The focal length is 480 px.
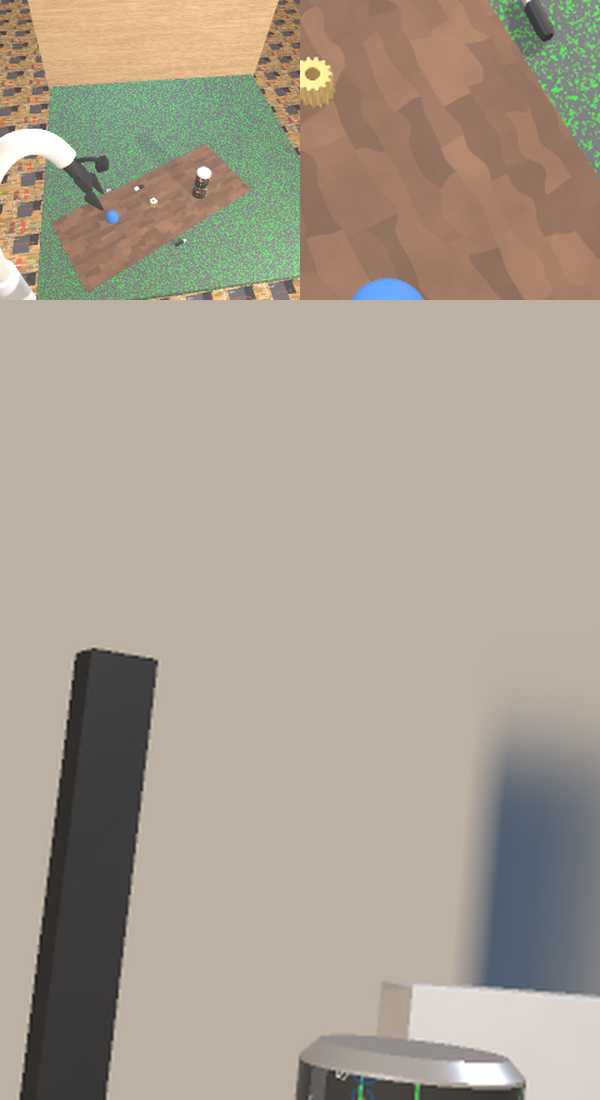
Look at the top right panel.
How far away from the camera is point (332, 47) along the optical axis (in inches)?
13.36

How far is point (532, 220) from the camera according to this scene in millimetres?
313

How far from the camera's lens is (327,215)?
0.29 m

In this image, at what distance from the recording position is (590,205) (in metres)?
0.32

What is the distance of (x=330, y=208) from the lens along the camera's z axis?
295 mm

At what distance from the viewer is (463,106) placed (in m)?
0.34
